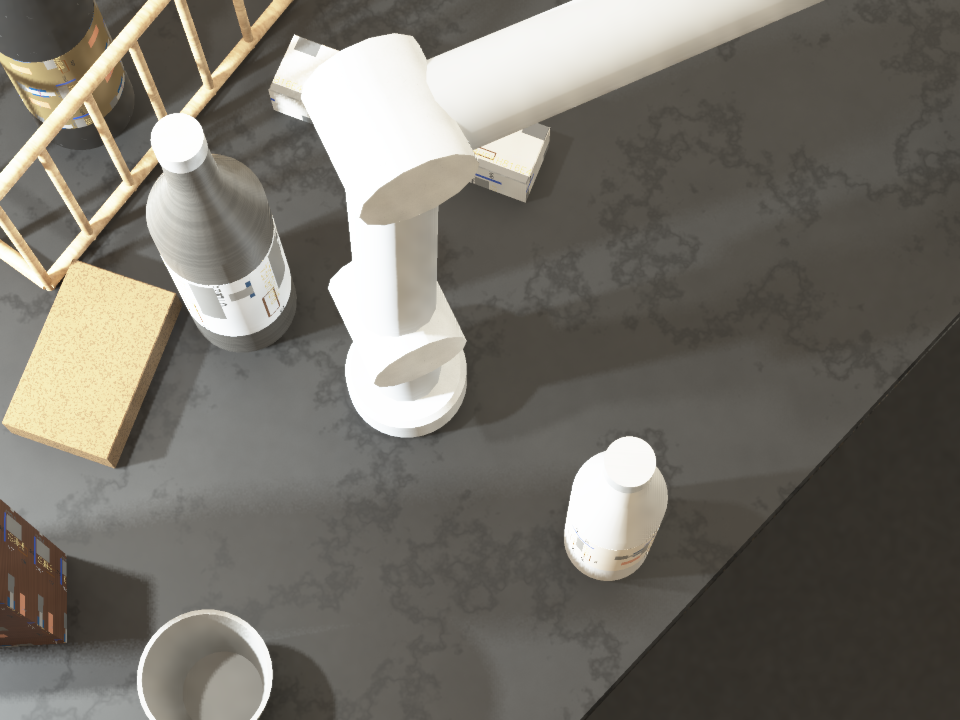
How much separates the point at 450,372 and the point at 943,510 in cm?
91.2

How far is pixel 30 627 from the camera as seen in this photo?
122.3 cm

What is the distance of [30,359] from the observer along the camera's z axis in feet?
4.34

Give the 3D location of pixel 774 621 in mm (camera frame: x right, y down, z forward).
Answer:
(313, 277, 2014)

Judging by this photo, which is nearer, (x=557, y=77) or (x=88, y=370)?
(x=557, y=77)

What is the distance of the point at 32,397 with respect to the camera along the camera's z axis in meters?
1.32

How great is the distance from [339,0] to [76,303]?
30.8cm

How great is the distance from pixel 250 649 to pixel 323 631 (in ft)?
0.20

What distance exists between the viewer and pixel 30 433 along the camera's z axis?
131.1 centimetres

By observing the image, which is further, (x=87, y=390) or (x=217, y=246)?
(x=87, y=390)

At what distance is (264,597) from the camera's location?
4.282 ft

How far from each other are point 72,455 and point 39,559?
0.398 ft

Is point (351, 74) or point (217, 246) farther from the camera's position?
point (217, 246)

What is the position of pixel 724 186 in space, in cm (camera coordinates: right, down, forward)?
(17.9, -12.7, 138.8)

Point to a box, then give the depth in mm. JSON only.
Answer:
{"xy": [93, 363], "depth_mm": 1323}

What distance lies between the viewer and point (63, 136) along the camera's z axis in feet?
4.52

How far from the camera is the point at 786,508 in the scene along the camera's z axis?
204.8 centimetres

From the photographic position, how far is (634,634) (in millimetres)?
1296
